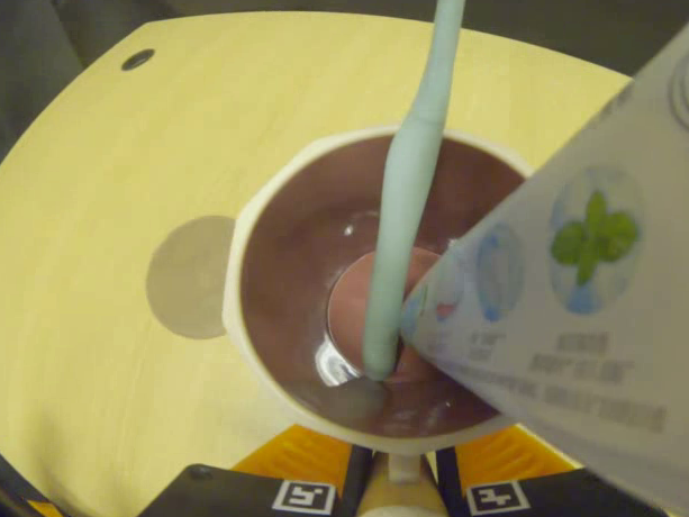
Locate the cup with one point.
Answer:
(297, 259)

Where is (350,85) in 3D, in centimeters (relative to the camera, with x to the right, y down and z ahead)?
(-0.1, -17.2, 28.6)

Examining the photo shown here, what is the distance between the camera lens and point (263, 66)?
311 mm

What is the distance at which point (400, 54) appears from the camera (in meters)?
0.297

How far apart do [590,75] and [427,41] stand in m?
0.187

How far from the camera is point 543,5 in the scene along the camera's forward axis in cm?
24.1

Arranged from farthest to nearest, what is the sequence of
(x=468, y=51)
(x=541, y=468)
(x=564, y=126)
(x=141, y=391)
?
1. (x=468, y=51)
2. (x=564, y=126)
3. (x=141, y=391)
4. (x=541, y=468)

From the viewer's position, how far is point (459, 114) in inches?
10.40

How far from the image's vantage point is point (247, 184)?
10.18 inches

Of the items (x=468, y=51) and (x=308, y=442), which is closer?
(x=308, y=442)

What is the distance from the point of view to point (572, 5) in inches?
8.77

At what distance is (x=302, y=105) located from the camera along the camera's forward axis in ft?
0.928

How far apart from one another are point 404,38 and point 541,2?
0.161 metres

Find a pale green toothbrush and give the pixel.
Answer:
(413, 161)

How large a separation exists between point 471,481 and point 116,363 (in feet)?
0.845

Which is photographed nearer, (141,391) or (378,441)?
(378,441)

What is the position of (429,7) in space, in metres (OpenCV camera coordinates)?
(0.082, -0.324, 0.307)

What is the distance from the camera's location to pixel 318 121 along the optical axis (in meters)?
0.273

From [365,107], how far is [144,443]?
34.6 centimetres
